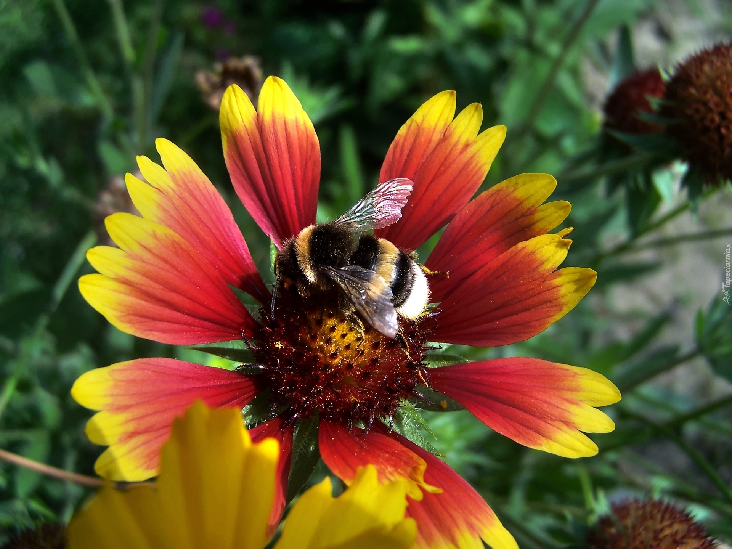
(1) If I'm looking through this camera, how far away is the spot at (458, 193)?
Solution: 12.1 centimeters, roughly.
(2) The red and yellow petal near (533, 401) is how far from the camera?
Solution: Close to 10.9 centimeters.
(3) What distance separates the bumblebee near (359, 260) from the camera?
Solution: I'd say 11.6 centimeters.
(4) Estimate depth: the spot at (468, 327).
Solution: I'd estimate 12.0 centimeters.
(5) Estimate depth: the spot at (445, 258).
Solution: Maybe 12.3 centimeters.
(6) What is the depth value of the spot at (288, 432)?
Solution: That's 11.0 centimeters.
